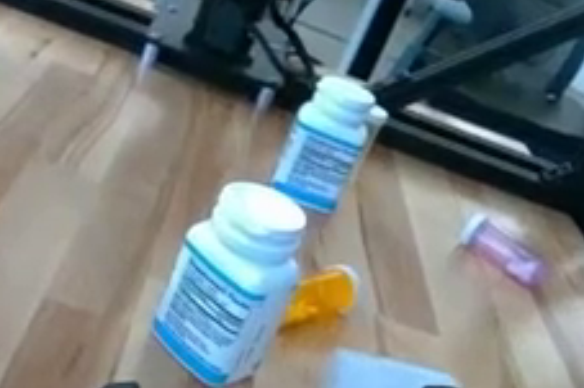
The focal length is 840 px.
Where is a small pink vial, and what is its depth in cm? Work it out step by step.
Position in the image: (490, 245)
Edge pixels: (466, 224), (538, 281)
Span in the image = √((538 - 466)² + (281 - 224)²) = 92 px
Real span ≈ 6.7 cm
Distance = focal length · real span / span in the image = 840 · 6.7 / 92 = 61.2 cm
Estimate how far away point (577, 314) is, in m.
0.593
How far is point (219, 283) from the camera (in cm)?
36.0
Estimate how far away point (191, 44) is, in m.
0.733
